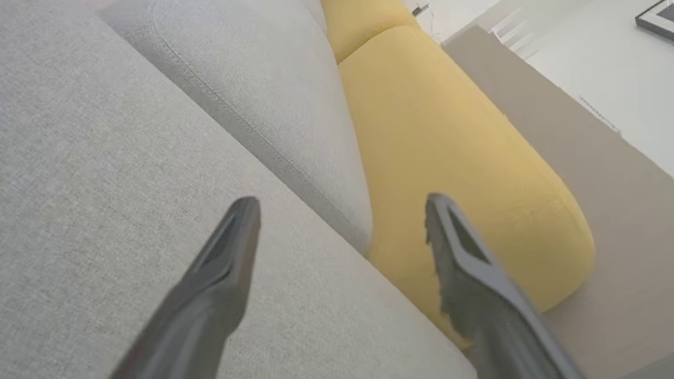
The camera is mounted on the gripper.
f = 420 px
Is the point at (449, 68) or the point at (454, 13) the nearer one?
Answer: the point at (449, 68)
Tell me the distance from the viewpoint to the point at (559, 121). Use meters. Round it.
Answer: 1.19 metres
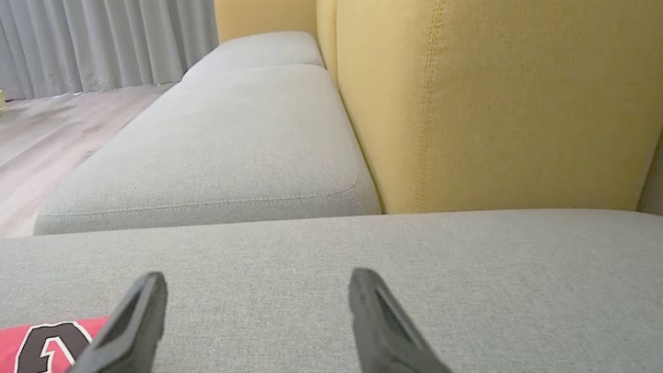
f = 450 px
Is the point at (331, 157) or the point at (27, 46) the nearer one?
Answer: the point at (331, 157)
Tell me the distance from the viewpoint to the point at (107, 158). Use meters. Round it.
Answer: 0.79 metres
